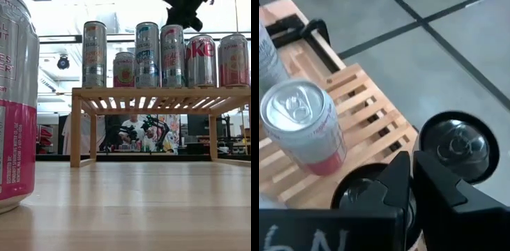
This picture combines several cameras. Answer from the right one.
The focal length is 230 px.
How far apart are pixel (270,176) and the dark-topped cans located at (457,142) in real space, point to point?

24.4 centimeters

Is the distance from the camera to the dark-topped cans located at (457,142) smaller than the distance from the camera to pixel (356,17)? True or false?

True

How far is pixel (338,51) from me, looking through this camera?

174.0 centimeters

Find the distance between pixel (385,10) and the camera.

199.0 centimeters

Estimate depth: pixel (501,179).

130.0 centimeters

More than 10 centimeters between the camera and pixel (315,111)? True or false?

True

